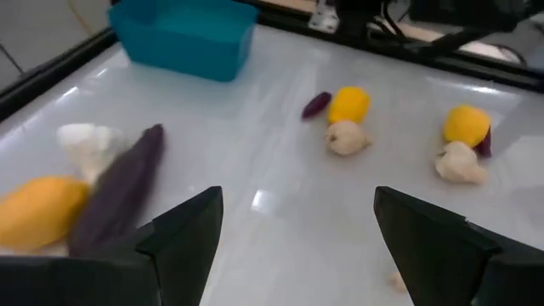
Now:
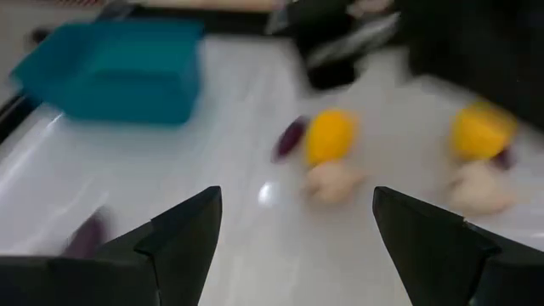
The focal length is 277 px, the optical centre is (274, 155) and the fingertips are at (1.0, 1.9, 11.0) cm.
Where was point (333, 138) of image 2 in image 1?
[353, 106]
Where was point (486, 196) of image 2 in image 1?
[464, 167]
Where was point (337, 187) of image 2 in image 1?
[351, 140]
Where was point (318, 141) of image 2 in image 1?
[340, 106]
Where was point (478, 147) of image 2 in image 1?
[465, 135]
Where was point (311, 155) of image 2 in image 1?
[333, 117]
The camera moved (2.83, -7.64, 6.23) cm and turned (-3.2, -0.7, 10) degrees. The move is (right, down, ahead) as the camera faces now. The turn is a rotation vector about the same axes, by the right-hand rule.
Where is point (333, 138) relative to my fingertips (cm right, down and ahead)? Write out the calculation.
Same point in image 1: (353, 106)
Lens distortion: small
Corrected for the turn = (353, 106) rotated by (3.2, 0.7, -10) degrees = (346, 76)
Shift in y = 76 - 138 = -62 px
Pixels from centre = 76 - 155 = -79 px
Depth = (focal length × move down - pixels from centre × move ahead) / shift = (277 × (-7.64) - (-79) × 6.23) / (-62) = (-2116.28 - (-492.17)) / (-62) = -1624.11 / (-62) = 26.2 cm
Right of the camera = (x - centre x) × depth / focal length = (333 - 274) × 26.2 / 277 = 5.6 cm
Down from the camera = (y - centre y) × depth / focal length = (138 - 155) × 26.2 / 277 = -1.6 cm
Offset = (right, down, depth) - fingertips = (5.6, -1.6, 26.2) - (1.0, 1.9, 11.0) = (4.6, -3.5, 15.2) cm
Between the fingers? no
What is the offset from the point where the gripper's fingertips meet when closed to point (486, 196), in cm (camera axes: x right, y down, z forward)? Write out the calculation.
Same point in image 1: (464, 167)
Lens distortion: small
Corrected for the turn = (464, 167) rotated by (3.2, 0.7, -10) degrees = (467, 118)
Shift in y = 118 - 196 = -78 px
Pixels from centre = 118 - 155 = -37 px
Depth = (focal length × move down - pixels from centre × move ahead) / shift = (277 × (-7.64) - (-37) × 6.23) / (-78) = (-2116.28 - (-230.51)) / (-78) = -1885.77 / (-78) = 24.2 cm
Right of the camera ≈ 18.9 cm
Down from the camera ≈ 3.6 cm
Offset = (right, down, depth) - fingertips = (18.9, 3.6, 24.2) - (1.0, 1.9, 11.0) = (17.9, 1.7, 13.2) cm
Between the fingers? no
